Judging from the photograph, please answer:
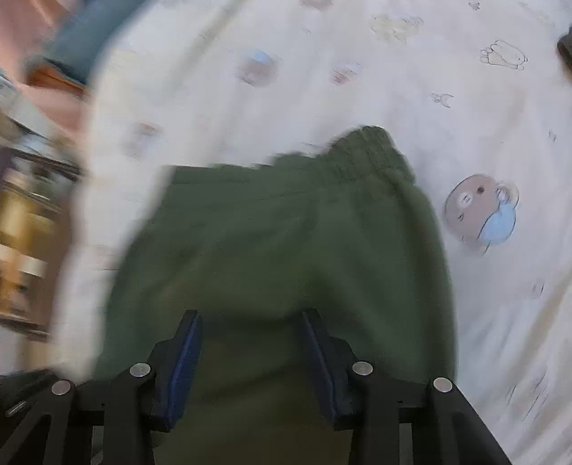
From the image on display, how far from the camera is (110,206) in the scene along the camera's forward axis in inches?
11.37

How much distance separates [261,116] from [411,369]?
0.248 meters

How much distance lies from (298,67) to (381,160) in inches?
6.99

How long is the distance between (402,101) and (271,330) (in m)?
0.212

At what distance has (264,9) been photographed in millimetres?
341

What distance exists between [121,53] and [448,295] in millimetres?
503

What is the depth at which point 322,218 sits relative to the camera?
0.504 ft

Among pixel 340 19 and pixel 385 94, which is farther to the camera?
pixel 340 19

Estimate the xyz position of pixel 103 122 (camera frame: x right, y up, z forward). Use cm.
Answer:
(-26.1, 16.7, 32.0)

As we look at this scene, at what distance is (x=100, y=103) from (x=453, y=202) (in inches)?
17.90

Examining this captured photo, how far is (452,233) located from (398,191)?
0.177 ft

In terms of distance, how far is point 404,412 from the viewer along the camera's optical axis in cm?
6.6

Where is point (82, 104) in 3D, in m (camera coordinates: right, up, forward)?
(-0.508, 0.345, 0.516)

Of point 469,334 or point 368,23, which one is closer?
point 469,334

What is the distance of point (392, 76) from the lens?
0.727ft

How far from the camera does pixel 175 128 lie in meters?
0.303

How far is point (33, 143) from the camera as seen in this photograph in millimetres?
1348

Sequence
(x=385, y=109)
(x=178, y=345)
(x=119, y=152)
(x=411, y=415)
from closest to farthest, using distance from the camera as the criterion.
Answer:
(x=411, y=415) → (x=178, y=345) → (x=385, y=109) → (x=119, y=152)

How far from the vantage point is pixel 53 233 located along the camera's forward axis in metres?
1.253

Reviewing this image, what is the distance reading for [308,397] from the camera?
12.2cm

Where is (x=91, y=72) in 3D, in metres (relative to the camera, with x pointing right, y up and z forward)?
(-0.285, 0.254, 0.294)

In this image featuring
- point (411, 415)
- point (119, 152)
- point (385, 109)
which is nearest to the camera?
point (411, 415)

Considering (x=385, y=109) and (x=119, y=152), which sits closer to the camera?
(x=385, y=109)
